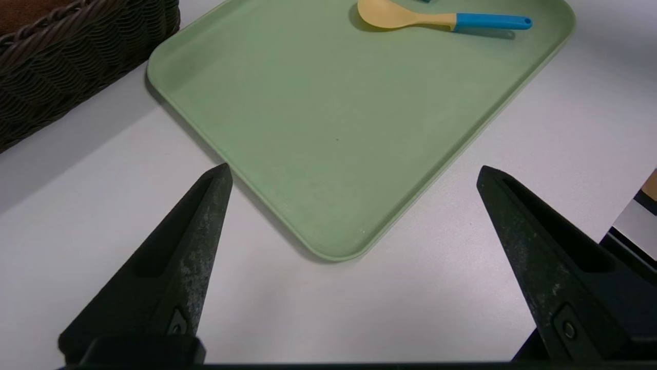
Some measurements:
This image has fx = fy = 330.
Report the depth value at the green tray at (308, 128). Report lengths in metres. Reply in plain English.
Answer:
The green tray at (308, 128) appears at a camera distance of 0.306 metres.
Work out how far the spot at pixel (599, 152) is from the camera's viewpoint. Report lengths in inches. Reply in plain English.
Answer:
The camera is separated from the spot at pixel (599, 152) by 12.4 inches.
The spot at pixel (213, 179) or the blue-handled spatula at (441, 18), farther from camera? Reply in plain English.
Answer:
From the camera's viewpoint, the farther of the spot at pixel (213, 179) and the blue-handled spatula at (441, 18) is the blue-handled spatula at (441, 18).
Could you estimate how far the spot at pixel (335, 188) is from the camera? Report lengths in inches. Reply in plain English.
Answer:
From the viewpoint of this photo, the spot at pixel (335, 188) is 11.4 inches away.
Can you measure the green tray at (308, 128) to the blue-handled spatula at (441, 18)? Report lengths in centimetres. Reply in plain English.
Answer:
A string stretched from the green tray at (308, 128) to the blue-handled spatula at (441, 18) would measure 18.4 centimetres.
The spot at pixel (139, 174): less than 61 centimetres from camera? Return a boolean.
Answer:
True
